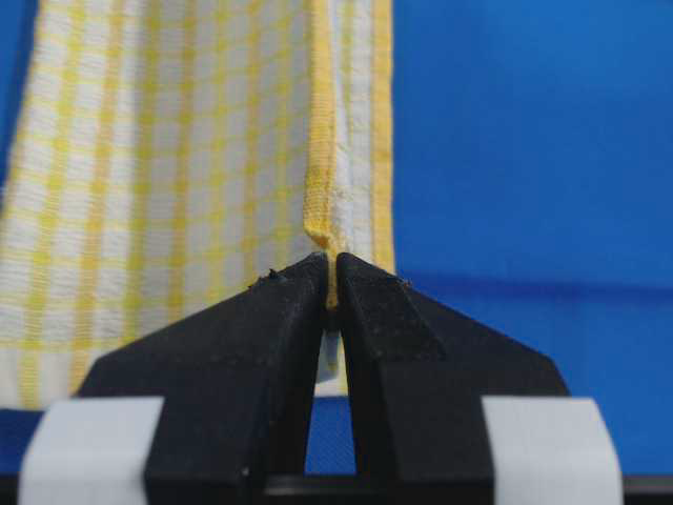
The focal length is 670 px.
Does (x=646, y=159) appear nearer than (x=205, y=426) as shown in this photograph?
No

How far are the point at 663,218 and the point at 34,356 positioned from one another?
23.9 cm

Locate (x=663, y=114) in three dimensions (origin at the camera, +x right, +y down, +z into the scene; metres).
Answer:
(0.147, -0.058, 0.290)

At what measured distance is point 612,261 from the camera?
0.846 feet

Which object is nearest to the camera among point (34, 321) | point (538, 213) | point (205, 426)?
point (205, 426)

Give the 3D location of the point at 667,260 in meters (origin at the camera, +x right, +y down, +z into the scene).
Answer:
(0.136, 0.005, 0.264)

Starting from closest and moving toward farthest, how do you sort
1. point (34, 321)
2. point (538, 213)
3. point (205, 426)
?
1. point (205, 426)
2. point (34, 321)
3. point (538, 213)

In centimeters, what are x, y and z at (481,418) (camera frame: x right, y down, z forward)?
(1.7, 1.8, 7.1)

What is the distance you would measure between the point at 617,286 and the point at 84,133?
0.662ft

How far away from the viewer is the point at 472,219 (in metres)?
0.250

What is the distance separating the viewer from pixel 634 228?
265 millimetres

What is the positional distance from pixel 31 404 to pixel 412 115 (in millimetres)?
167

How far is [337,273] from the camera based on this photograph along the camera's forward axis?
14.6 cm

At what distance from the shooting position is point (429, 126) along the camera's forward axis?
259 mm

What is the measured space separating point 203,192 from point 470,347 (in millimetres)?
147

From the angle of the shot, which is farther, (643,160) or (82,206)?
(643,160)

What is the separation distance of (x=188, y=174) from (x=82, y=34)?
6.5 centimetres

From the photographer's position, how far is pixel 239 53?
0.773 feet

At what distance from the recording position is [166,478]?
0.064 meters

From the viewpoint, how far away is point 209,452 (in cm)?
6.7

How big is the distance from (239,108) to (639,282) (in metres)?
0.165

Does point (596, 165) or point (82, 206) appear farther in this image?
point (596, 165)

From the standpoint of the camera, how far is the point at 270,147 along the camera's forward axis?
8.64 inches
